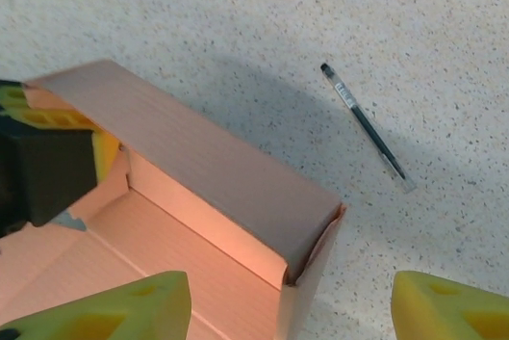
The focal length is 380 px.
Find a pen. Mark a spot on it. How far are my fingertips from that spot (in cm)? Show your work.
Where the fingertips would meet: at (290, 289), depth ≈ 9.3 cm
Pen: at (395, 171), depth ≈ 32.5 cm
Forward = object depth - fingertip depth = 32.5 - 9.3 = 23.2 cm
Right of the fingertips ≈ 9.4 cm
Down from the fingertips ≈ -1.5 cm
Straight-line distance = sqrt(forward^2 + right^2 + down^2) = sqrt(23.2^2 + 9.4^2 + (-1.5)^2) = 25.1 cm
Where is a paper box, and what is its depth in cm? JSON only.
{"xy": [197, 171], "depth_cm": 14.6}
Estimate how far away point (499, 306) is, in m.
0.071
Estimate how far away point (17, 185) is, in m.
0.174
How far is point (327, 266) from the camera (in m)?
0.294
